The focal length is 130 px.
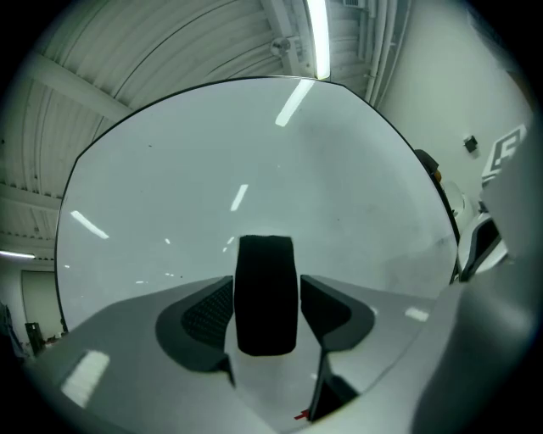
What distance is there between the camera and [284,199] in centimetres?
15.5

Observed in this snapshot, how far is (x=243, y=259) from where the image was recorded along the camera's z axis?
0.10 meters

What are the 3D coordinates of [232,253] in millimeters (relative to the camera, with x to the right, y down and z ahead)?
(-40, 40, 128)

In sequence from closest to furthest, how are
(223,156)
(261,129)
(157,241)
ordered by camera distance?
(157,241), (223,156), (261,129)

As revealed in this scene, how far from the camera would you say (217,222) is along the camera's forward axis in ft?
0.45

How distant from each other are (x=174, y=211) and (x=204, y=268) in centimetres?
7.9

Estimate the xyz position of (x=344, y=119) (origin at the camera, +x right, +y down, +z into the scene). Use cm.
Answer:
(18.9, -25.0, 25.5)

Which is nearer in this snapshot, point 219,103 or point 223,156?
point 223,156

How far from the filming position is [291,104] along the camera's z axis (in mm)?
242

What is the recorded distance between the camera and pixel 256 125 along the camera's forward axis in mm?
199

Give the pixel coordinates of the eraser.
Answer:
(265,289)

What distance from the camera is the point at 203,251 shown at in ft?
0.41

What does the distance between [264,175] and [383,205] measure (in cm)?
20.3

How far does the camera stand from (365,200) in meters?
0.17

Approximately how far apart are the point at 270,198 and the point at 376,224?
163mm

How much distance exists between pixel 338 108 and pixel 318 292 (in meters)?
0.44

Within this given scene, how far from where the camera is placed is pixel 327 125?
0.23 meters
